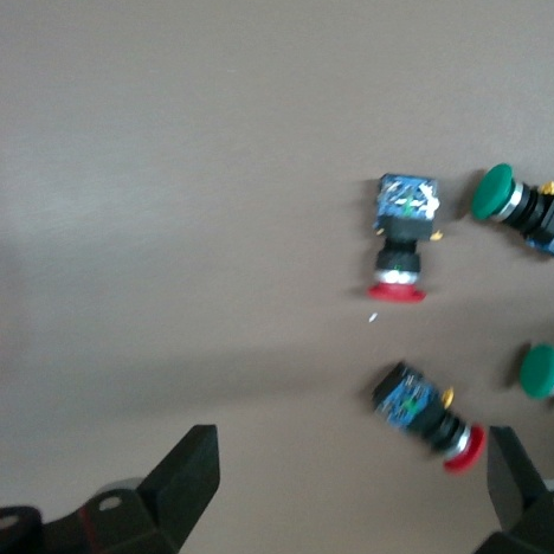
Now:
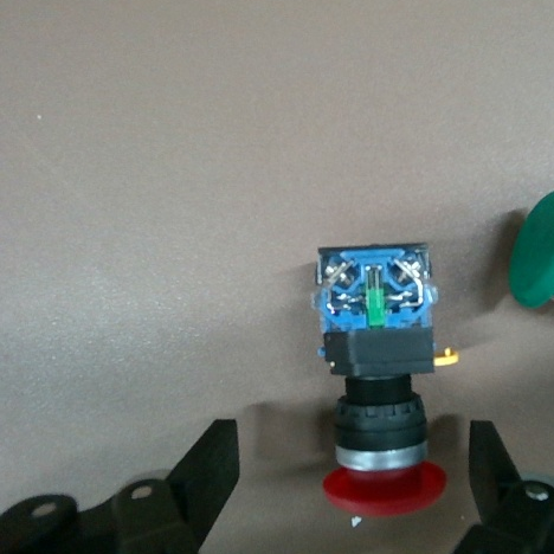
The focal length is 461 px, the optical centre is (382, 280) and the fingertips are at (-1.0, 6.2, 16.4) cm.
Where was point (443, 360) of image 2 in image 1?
[434, 236]
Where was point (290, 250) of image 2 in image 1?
[366, 170]
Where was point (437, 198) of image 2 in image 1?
[443, 154]
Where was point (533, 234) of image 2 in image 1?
[486, 184]
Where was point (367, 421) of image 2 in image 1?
[393, 257]
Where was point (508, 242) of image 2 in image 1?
[474, 185]
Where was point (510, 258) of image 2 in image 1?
[474, 193]
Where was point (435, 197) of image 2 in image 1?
[442, 153]
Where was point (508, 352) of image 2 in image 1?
[465, 242]
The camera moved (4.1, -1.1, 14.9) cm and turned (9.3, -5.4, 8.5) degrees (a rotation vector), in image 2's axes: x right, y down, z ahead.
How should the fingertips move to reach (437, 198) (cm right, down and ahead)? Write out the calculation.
In image 1: (443, 154)
Lens distortion: small
Without the rotation = (443, 154) rotated by (-9.3, 5.4, -8.5) degrees = (471, 220)
Parallax in x = 471 - 437 = 34 px
Pixels from centre = 471 - 382 = 89 px
Depth = (focal length * move right - pixels from centre * move ahead) / parallax = (461 * 4.1 - 89 * 14.9) / 34 = (1890.1 - 1326.1) / 34 = 564 / 34 = 16.6 cm
Right of the camera = (x - centre x) * depth / focal length = (437 - 382) * 16.6 / 461 = 2.0 cm
Down from the camera = (y - centre y) * depth / focal length = (198 - 280) * 16.6 / 461 = -3.0 cm
From the fingertips = (right, down, depth) - fingertips = (2.0, -3.0, 16.6) - (-1.0, 6.2, 16.4) = (3.0, -9.2, 0.2) cm
Between the fingers? no
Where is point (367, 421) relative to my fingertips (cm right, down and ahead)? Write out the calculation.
In image 1: (393, 257)
Lens distortion: small
Without the rotation = (393, 257) rotated by (-9.3, 5.4, -8.5) degrees = (439, 327)
Parallax in y = 327 - 421 = -94 px
Pixels from centre = 327 - 280 = 47 px
Depth = (focal length * move down - pixels from centre * move ahead) / parallax = (461 * (-1.1) - 47 * 14.9) / (-94) = (-507.1 - 700.3) / (-94) = -1207.4 / (-94) = 12.8 cm
Right of the camera = (x - centre x) * depth / focal length = (367 - 382) * 12.8 / 461 = -0.4 cm
Down from the camera = (y - centre y) * depth / focal length = (421 - 280) * 12.8 / 461 = 3.9 cm
From the fingertips = (right, down, depth) - fingertips = (-0.4, 3.9, 12.8) - (-1.0, 6.2, 16.4) = (0.6, -2.3, -3.6) cm
Between the fingers? no
